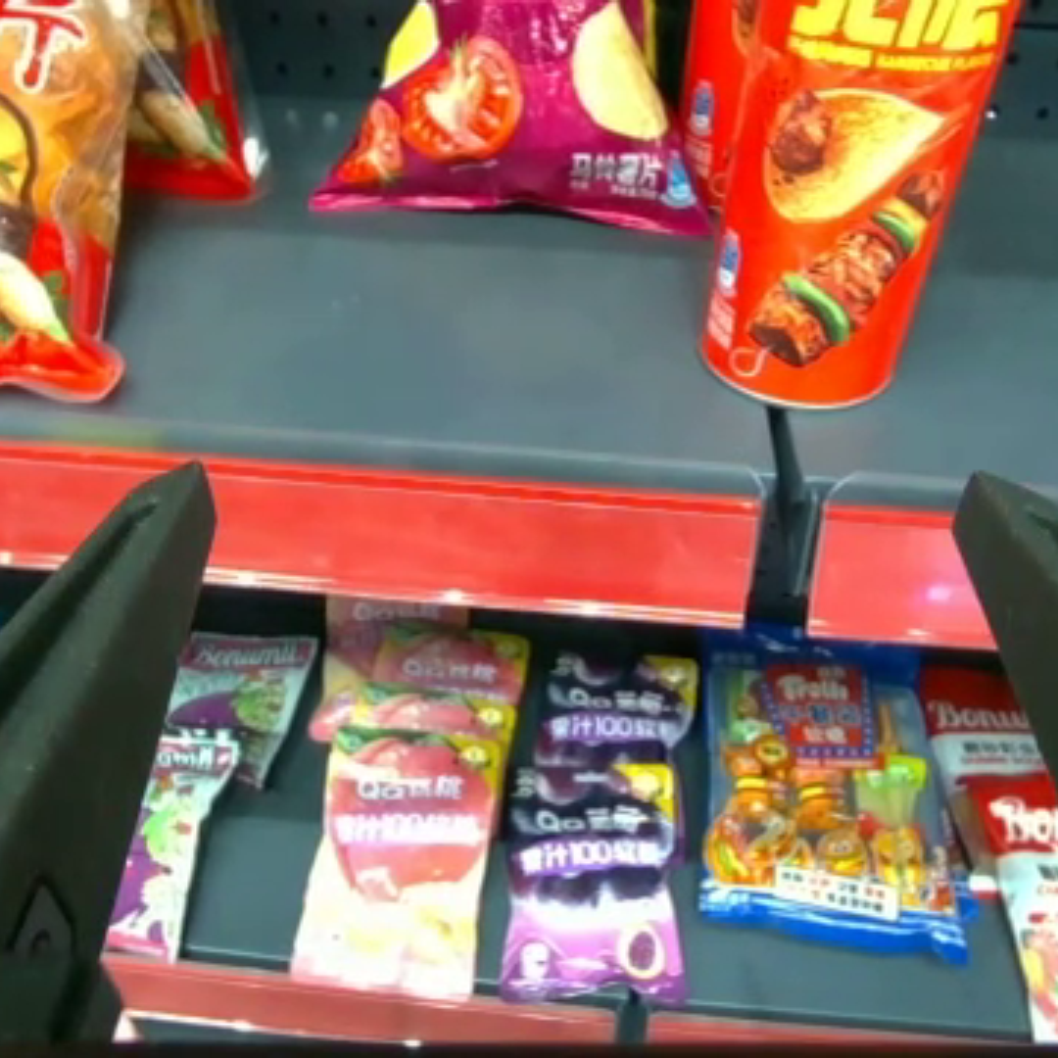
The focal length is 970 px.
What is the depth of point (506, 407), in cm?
31.3
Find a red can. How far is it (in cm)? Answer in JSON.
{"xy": [868, 83], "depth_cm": 25.3}
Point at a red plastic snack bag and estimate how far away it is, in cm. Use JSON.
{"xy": [515, 119], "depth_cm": 38.0}
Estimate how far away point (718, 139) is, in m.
0.371
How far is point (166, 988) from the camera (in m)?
0.594
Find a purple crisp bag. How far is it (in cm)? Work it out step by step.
Position in the image: (595, 818)
Edge pixels: (593, 771), (593, 988)
Span in pixels = 988 − 771 = 217 px
Actual span ≈ 14.2 cm
Distance = focal length × actual span / span in pixels = 970 × 14.2 / 217 = 63.5 cm
